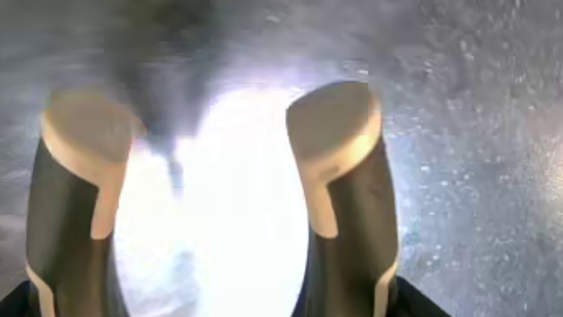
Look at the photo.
more distant: the spot at (124,103) or the spot at (496,185) = spot at (496,185)
more distant: the spot at (141,291) or the spot at (222,5) = spot at (141,291)
the spot at (227,223) distance from viewpoint (cm) = 22
spatial distance the spot at (227,223) to the spot at (469,43) (cm) = 12
